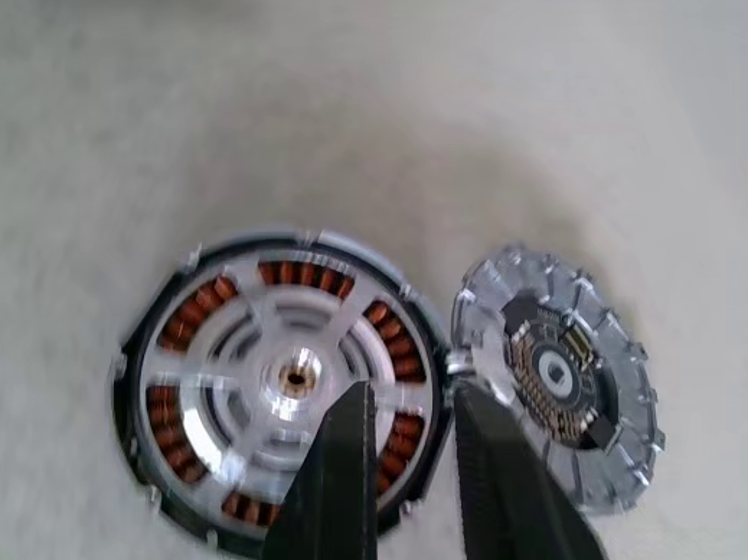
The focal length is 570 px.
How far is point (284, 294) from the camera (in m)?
0.14
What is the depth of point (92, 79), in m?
0.20
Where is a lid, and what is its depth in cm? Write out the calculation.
Location: (538, 336)
Opposite edges: (470, 269), (652, 466)
Apparent size = sqrt((652 - 470)^2 + (466 - 269)^2) = 268 px
Real size: about 9.3 cm
Depth = focal length * real size / apparent size = 570 * 9.3 / 268 = 19.8 cm
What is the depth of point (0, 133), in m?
0.18
